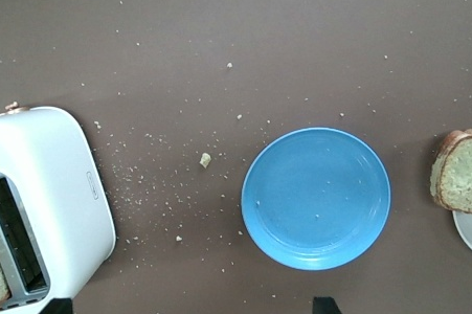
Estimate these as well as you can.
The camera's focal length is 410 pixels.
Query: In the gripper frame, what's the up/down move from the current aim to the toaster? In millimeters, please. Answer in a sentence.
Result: The gripper's vertical error to the toaster, expressed in its own frame, is 30 mm up.
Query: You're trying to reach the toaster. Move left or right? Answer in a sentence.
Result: To line up with the toaster, the gripper must shift left.
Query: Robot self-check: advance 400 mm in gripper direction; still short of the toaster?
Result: No
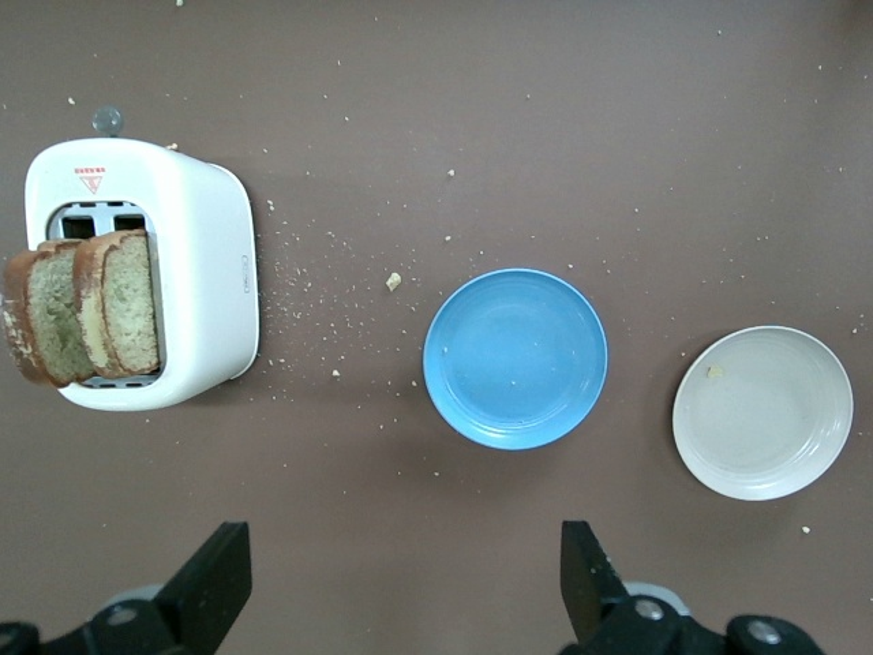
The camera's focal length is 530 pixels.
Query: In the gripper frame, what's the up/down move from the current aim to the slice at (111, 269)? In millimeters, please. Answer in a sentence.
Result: The gripper's vertical error to the slice at (111, 269), expressed in its own frame, is 89 mm up.
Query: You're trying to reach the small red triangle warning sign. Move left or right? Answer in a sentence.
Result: To line up with the small red triangle warning sign, the gripper must shift left.
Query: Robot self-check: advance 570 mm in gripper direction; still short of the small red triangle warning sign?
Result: No
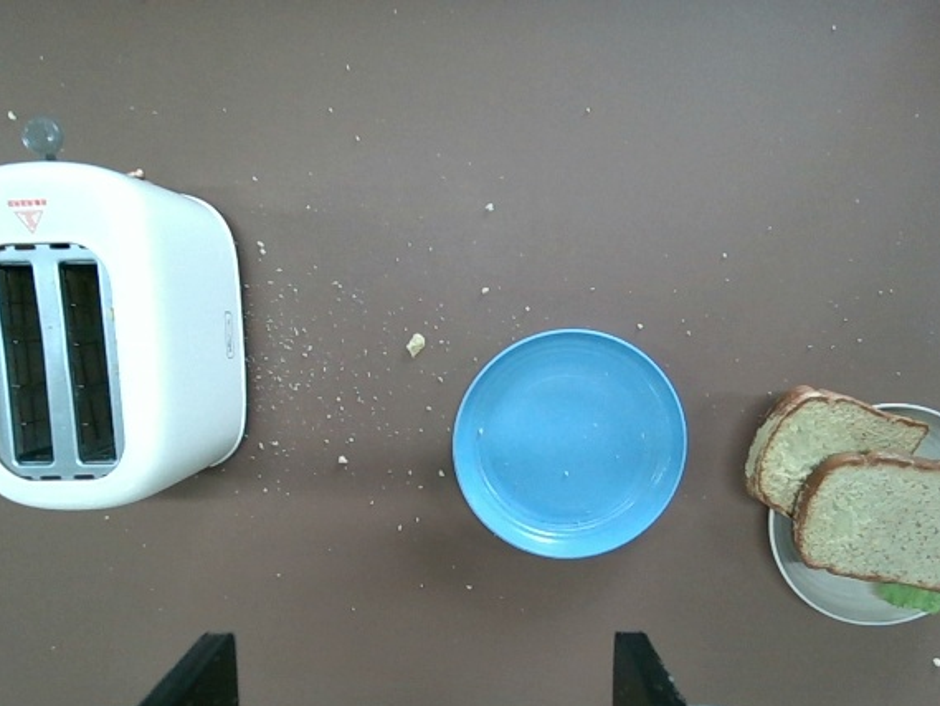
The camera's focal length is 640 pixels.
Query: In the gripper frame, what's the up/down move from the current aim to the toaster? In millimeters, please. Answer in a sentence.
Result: The gripper's vertical error to the toaster, expressed in its own frame, is 108 mm up.
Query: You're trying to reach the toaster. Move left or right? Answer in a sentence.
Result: To line up with the toaster, the gripper must shift left.
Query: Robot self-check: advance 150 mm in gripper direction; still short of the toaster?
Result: Yes
